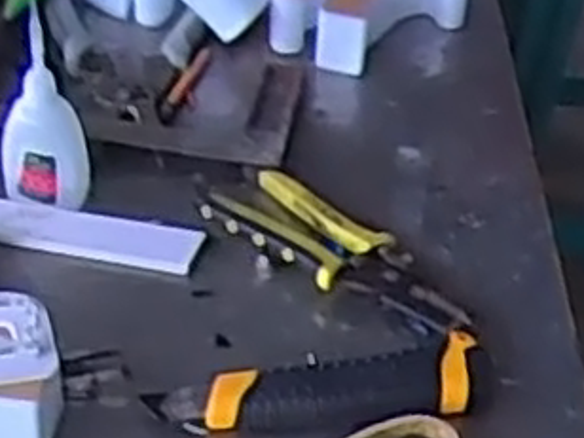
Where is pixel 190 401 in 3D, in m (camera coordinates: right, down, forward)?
(-0.046, 0.083, 0.617)

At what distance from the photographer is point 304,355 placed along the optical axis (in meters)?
0.650

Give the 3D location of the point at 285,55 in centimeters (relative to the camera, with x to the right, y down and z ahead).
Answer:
(-0.4, -10.7, 88.1)

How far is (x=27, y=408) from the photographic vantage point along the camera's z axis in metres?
0.576

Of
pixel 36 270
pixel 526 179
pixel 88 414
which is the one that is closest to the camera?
pixel 88 414

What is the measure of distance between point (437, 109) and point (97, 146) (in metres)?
0.216

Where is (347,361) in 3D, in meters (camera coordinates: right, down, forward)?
(0.027, 0.068, 0.640)

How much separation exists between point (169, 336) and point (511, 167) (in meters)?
0.254

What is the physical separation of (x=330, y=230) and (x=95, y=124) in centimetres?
15.9

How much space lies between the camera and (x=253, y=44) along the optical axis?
877 millimetres

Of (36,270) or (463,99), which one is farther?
(463,99)

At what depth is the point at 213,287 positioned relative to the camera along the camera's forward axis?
0.701 m

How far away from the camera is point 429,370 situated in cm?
63.1

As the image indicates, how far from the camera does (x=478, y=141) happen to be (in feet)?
2.685

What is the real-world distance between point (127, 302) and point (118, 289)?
0.041 feet

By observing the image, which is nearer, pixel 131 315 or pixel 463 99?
pixel 131 315

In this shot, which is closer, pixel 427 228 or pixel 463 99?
pixel 427 228

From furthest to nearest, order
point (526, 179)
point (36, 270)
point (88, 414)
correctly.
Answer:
point (526, 179) → point (36, 270) → point (88, 414)

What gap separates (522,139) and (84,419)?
0.351 meters

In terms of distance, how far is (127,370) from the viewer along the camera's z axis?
2.106ft

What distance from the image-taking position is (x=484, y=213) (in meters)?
0.757

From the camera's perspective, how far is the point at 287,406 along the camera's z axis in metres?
0.613
